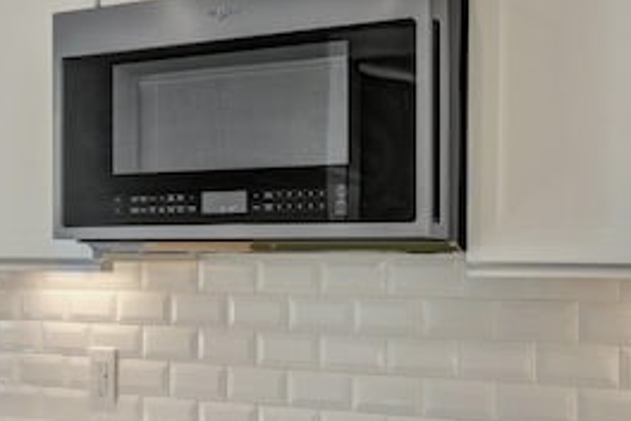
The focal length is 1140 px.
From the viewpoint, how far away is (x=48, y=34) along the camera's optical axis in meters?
2.16

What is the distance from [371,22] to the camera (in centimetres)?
172

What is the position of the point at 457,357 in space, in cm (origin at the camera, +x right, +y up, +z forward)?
(26, -26, 202)

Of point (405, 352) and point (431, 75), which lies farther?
point (405, 352)

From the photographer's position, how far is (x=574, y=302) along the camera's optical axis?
75.1 inches

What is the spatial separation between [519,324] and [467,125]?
1.39 feet

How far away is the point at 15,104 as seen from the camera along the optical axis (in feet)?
7.21

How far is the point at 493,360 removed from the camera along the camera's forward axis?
1.98 meters

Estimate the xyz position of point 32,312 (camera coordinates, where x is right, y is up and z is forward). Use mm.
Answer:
(-633, -228, 2556)

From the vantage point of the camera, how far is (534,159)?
166 centimetres

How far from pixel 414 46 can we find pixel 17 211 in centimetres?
91

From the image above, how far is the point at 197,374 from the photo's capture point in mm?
2326

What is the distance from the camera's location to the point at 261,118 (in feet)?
6.01

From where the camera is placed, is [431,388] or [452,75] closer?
[452,75]

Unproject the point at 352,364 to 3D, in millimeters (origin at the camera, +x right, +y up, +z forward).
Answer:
(70, -292, 2137)

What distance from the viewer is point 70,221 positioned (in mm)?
2026

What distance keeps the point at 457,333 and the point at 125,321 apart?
2.54 ft

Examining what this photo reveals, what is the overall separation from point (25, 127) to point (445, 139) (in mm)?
896

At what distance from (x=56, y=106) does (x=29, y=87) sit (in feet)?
0.56

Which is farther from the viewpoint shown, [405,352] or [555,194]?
[405,352]

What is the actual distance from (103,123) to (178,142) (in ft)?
0.53
